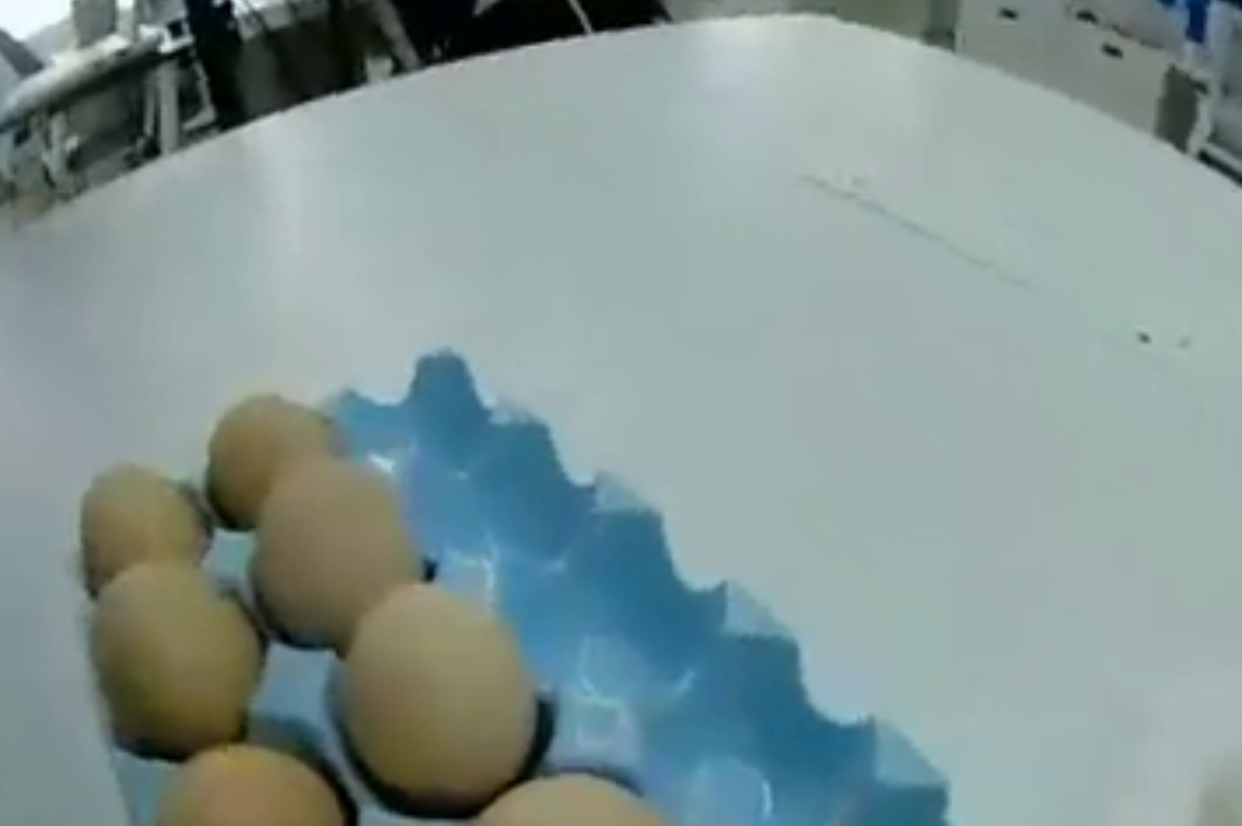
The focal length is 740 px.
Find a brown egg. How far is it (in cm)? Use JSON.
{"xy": [337, 551], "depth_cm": 16.0}
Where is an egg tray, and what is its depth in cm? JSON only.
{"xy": [673, 691], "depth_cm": 15.8}
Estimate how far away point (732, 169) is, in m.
0.441
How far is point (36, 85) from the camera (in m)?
0.564
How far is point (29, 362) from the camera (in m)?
0.349
